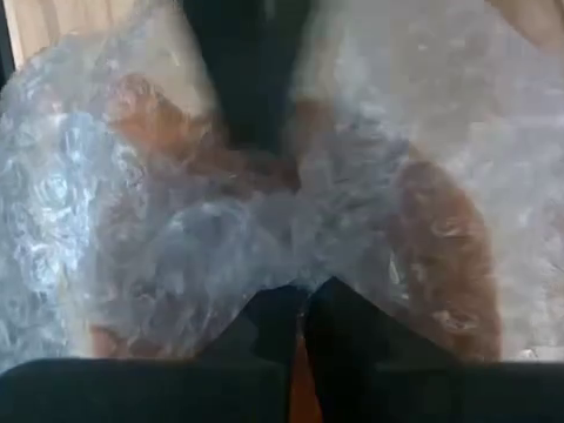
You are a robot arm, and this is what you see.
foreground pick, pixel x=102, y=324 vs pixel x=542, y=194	pixel x=102, y=324
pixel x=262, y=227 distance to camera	0.104 m
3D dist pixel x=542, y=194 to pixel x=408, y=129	0.055 m
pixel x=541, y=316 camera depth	0.130 m
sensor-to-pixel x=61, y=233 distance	0.111 m
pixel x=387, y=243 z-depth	0.110 m
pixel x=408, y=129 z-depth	0.124 m
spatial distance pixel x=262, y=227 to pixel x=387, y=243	0.036 m
